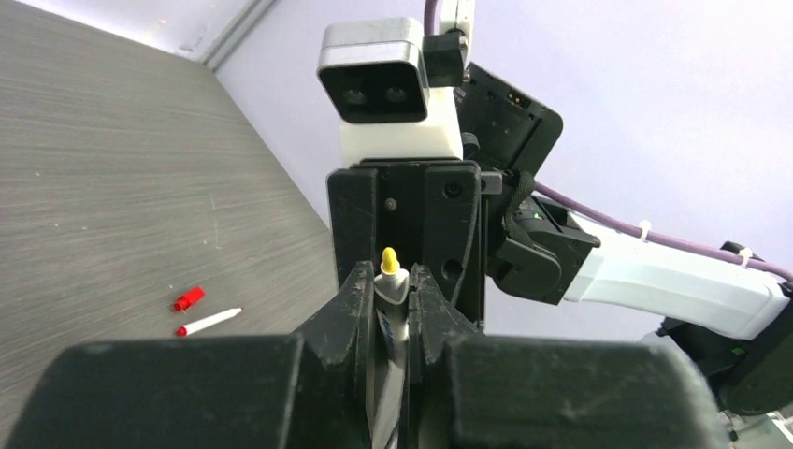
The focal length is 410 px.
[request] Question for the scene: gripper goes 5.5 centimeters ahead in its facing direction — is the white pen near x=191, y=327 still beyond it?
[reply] yep
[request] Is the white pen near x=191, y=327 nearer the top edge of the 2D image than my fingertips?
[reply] Nope.
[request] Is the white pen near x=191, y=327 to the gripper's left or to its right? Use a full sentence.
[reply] Measured against the claw, the white pen near x=191, y=327 lies left.
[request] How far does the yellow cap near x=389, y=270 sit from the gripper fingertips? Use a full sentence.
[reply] The yellow cap near x=389, y=270 is located 2.6 centimeters from the end effector's fingertips.
